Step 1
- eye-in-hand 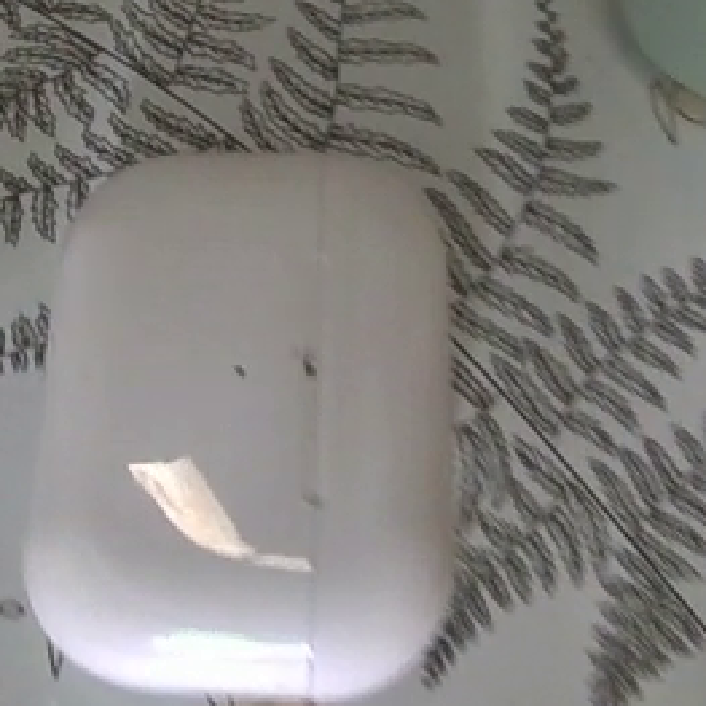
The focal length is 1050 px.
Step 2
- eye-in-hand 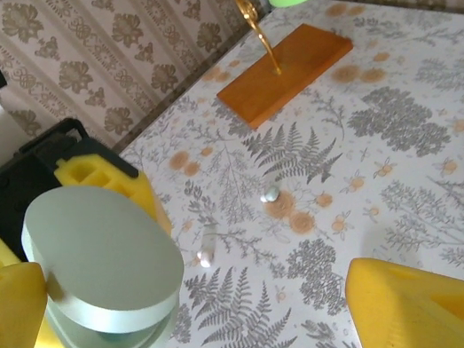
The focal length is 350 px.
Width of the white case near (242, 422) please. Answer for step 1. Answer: 0.046m.
